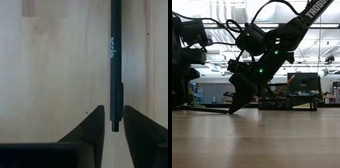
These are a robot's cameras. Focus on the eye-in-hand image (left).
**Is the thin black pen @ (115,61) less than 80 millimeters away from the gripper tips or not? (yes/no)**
Yes.

